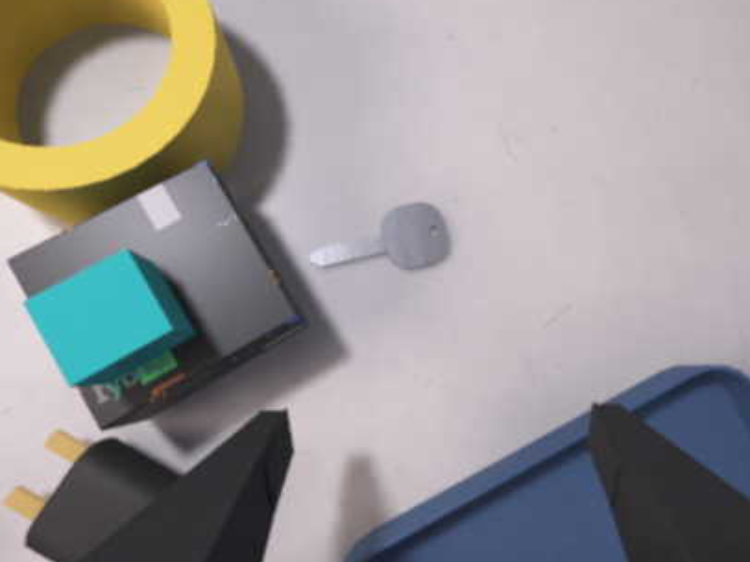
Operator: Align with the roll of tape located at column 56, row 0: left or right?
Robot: My answer: left.
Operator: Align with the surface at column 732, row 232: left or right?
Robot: My answer: right.
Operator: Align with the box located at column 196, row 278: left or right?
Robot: My answer: left.
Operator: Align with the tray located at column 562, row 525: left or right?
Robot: My answer: right.
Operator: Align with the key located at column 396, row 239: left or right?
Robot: My answer: left.
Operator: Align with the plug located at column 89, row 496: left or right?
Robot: My answer: left.
